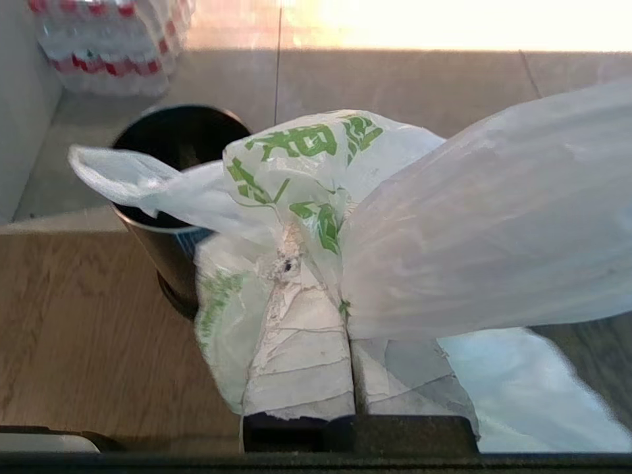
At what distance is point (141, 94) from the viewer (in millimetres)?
976

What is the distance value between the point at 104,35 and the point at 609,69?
3.899 feet

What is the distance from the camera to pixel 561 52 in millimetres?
1104

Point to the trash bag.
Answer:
(467, 210)

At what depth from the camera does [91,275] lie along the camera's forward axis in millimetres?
762

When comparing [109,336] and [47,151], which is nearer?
[109,336]

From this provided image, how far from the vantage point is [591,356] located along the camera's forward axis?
0.737m

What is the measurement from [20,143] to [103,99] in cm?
22.5

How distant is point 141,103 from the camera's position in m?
0.978

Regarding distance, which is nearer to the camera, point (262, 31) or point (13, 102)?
point (13, 102)

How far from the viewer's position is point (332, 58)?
41.90 inches

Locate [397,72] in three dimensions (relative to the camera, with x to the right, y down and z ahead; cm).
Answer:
(19.8, -40.2, 104.5)

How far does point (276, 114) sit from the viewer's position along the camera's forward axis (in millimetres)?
964

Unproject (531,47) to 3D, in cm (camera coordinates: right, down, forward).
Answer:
(55.4, -49.1, 111.2)

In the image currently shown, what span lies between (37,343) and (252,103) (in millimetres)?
656

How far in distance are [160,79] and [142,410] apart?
27.85 inches

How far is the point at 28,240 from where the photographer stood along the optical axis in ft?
2.599

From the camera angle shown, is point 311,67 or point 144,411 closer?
point 144,411
